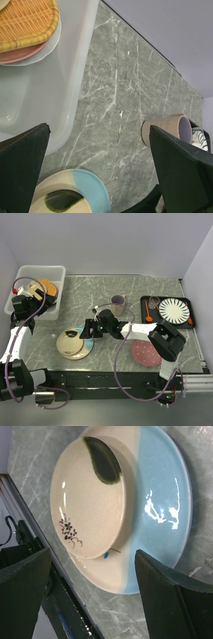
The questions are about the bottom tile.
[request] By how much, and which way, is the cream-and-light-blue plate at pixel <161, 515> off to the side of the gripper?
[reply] 6.5 cm right
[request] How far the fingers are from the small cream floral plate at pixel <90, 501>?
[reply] 10.4 cm
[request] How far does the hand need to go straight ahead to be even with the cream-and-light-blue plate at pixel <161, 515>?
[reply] 3.7 cm
